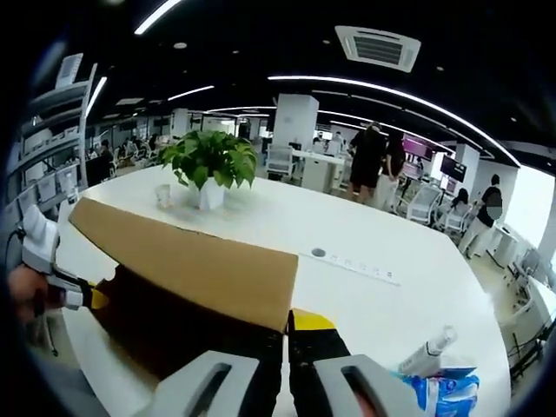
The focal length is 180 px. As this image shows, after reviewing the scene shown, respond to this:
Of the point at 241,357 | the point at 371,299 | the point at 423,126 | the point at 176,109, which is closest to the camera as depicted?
the point at 241,357

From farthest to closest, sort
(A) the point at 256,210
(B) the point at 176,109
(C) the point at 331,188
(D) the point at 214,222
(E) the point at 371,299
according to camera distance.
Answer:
(B) the point at 176,109, (C) the point at 331,188, (A) the point at 256,210, (D) the point at 214,222, (E) the point at 371,299

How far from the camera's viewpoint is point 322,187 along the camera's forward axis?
122.82 inches

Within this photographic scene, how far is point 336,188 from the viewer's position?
3.212 meters

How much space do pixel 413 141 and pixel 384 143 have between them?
75.5 centimetres

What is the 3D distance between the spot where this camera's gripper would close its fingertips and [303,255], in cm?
35.1

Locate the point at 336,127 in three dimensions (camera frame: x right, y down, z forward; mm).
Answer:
(1659, -3185, 5345)

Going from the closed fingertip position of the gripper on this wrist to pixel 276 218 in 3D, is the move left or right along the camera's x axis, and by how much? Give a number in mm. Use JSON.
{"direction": "left", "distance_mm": 47}

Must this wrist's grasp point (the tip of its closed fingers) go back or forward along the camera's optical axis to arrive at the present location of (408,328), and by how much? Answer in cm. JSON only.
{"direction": "forward", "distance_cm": 14.5}

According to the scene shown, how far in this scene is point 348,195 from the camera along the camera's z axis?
2804mm

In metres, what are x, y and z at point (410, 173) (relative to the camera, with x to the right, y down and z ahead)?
(2.213, -0.893, 2.659)

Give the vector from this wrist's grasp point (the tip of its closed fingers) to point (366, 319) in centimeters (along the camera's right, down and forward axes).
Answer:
(14.7, 13.5, 17.7)

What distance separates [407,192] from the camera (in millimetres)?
2946

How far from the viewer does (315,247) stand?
52.1 cm

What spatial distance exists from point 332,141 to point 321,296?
5.584m

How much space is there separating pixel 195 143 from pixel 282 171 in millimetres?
2862

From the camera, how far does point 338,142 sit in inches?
199.65

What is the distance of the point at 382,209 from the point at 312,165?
1.392m

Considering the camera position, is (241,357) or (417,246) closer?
(241,357)

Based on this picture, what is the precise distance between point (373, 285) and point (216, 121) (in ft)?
20.723

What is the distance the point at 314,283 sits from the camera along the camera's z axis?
1.277ft

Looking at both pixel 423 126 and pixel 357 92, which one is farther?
pixel 423 126

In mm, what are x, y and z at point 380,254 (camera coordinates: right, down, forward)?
(298, 99, 528)

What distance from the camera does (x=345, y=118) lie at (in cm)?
516.4

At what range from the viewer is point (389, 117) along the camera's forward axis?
4572 mm

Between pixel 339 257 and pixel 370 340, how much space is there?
0.848 feet

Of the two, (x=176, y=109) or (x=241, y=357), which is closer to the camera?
(x=241, y=357)
